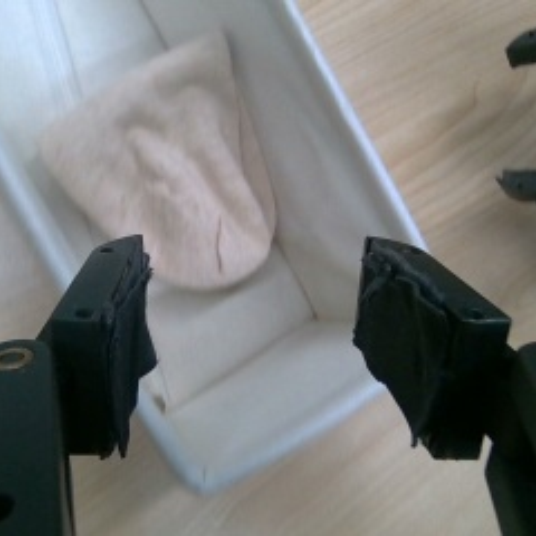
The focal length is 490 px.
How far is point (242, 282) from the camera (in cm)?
24.2
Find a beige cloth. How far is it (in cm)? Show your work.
Pixel: (150, 152)
Endpoints: (123, 79), (226, 285)
Size in the image = √((226 - 123)² + (285 - 79)²) = 230 px
True size ≈ 9.2 cm
Depth = focal length · true size / size in the image = 490 · 9.2 / 230 = 19.6 cm
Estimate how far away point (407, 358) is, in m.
0.088
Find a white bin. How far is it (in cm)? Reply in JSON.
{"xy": [260, 378], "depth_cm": 20.9}
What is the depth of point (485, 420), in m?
0.077
